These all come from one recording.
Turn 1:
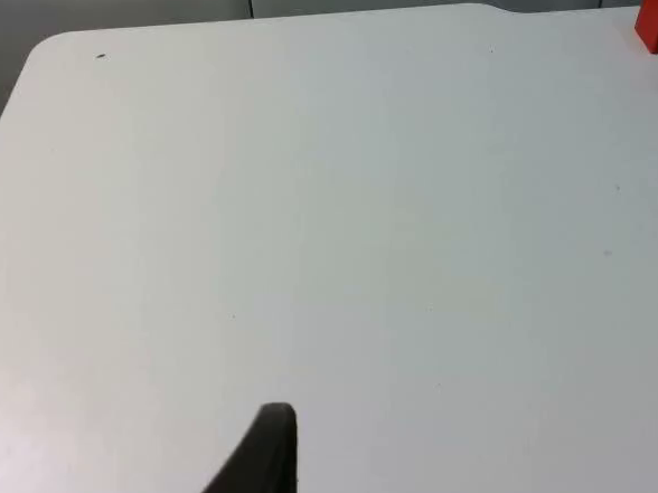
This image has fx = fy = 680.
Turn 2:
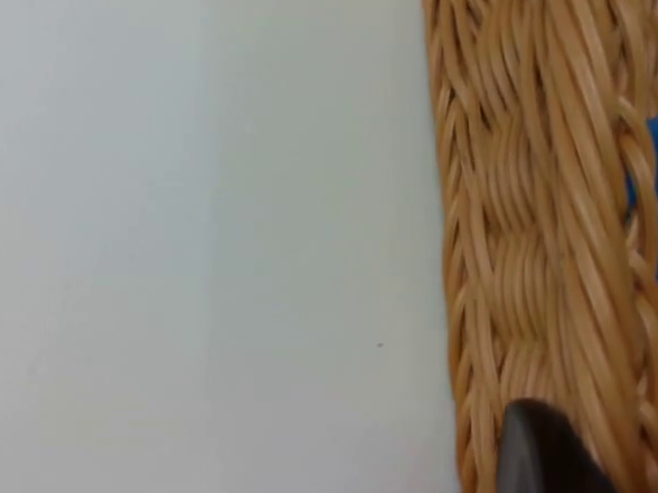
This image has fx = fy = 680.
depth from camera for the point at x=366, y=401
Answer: 17cm
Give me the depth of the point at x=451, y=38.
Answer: 17cm
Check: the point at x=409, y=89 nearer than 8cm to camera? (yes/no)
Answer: no
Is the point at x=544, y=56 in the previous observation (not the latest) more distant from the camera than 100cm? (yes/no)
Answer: no
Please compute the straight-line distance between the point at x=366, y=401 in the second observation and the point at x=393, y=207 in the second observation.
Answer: 5cm
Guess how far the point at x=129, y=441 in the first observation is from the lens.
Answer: 43cm
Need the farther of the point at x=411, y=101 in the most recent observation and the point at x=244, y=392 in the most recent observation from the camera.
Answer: the point at x=411, y=101 in the most recent observation
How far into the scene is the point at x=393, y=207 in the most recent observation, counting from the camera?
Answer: 18cm
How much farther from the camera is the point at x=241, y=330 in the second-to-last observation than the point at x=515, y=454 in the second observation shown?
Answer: 38cm
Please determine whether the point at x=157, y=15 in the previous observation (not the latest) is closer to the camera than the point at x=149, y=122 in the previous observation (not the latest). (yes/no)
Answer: no
